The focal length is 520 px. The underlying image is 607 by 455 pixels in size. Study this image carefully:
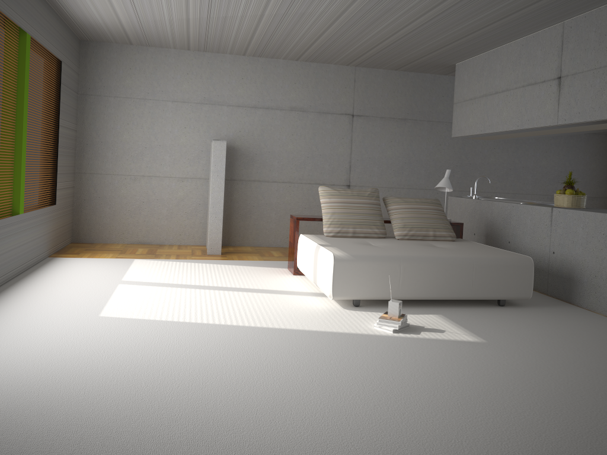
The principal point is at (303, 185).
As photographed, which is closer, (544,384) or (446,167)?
(544,384)

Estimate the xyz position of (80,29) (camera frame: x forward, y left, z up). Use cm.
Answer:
(744, 317, 222)

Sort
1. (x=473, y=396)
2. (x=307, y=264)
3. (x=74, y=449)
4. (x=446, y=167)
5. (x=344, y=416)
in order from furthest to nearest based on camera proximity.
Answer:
1. (x=446, y=167)
2. (x=307, y=264)
3. (x=473, y=396)
4. (x=344, y=416)
5. (x=74, y=449)

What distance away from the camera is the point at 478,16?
5.95 meters

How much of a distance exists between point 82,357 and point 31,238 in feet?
10.6

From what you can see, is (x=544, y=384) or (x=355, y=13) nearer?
(x=544, y=384)

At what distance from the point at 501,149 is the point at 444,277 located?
5283 mm

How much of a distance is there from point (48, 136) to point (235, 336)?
196 inches

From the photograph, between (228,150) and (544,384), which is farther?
(228,150)

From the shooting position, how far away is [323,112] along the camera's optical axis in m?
8.92

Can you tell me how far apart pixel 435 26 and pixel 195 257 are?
4.43 m

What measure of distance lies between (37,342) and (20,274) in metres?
2.44

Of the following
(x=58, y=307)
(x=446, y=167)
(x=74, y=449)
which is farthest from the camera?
(x=446, y=167)

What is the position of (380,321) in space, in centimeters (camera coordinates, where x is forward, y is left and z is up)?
(431, -64, -112)

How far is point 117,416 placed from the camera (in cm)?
260

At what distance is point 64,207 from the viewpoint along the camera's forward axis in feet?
24.9

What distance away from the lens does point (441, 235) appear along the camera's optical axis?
637cm

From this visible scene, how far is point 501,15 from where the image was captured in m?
5.86

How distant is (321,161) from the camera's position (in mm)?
8938

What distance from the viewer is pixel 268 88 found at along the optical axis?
8.72m

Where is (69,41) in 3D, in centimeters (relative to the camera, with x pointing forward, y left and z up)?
(741, 331, 204)

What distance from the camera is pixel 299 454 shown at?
2337 millimetres

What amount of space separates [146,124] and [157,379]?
589 cm
